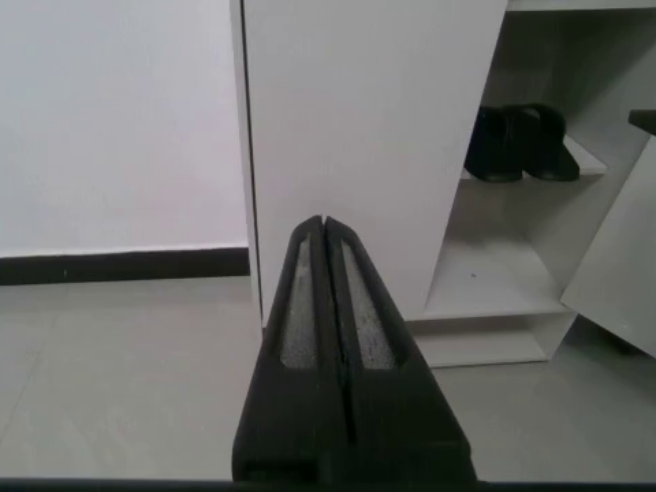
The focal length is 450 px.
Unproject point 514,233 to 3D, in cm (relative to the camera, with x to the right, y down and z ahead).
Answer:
(26.1, -1.8, 65.7)

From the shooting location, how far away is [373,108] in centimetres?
38.1

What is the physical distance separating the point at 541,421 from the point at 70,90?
73.6 centimetres

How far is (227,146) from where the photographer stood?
599 mm

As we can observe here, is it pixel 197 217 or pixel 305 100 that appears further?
pixel 197 217

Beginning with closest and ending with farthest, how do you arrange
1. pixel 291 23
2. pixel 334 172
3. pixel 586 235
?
pixel 291 23 < pixel 334 172 < pixel 586 235

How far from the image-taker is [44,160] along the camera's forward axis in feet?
1.863

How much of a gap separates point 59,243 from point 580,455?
76.9 centimetres

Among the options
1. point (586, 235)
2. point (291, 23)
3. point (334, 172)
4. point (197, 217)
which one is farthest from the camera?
point (197, 217)

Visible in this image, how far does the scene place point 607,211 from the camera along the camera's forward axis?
489 millimetres

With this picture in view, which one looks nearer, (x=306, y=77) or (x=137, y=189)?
(x=306, y=77)

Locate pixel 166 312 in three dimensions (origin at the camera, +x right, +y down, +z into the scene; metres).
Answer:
(-0.249, 0.101, 0.659)

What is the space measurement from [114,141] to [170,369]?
0.319m

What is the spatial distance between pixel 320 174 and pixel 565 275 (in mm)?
350

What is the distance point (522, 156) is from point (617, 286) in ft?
0.589

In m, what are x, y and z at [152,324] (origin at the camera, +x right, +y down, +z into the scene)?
(-0.264, 0.117, 0.641)

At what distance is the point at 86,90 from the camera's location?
529mm

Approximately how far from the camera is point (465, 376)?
2.104ft

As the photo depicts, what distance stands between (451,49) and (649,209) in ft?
0.881

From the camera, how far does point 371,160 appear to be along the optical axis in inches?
16.14

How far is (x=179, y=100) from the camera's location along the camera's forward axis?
0.554 m

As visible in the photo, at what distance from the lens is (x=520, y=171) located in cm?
48.4

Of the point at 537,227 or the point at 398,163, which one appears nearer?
the point at 398,163
